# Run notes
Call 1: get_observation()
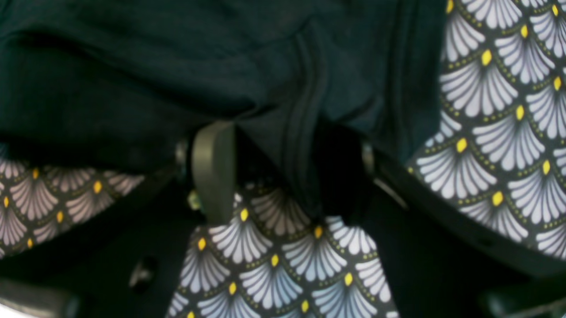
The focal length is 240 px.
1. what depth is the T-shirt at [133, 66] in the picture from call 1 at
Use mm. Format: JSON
{"result_mm": 106}
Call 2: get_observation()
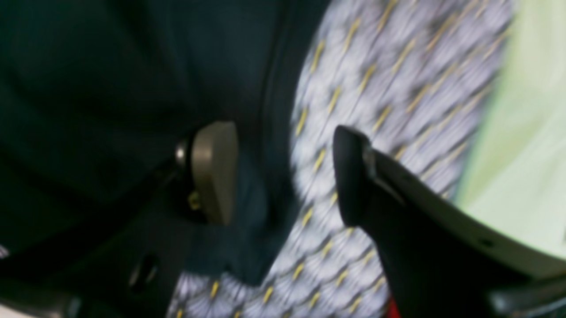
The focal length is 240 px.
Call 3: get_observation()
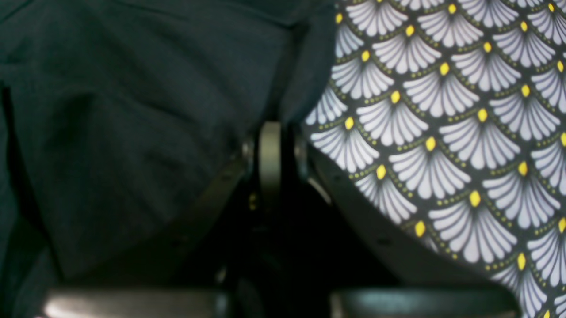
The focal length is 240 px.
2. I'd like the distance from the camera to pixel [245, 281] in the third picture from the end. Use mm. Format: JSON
{"result_mm": 126}
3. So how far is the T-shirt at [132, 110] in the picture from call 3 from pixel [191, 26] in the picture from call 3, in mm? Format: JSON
{"result_mm": 56}
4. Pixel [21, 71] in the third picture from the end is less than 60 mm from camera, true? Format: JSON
{"result": false}
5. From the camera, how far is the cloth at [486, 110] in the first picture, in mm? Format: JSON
{"result_mm": 115}
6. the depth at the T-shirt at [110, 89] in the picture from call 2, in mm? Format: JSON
{"result_mm": 132}
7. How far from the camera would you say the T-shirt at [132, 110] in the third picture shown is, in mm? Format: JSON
{"result_mm": 124}
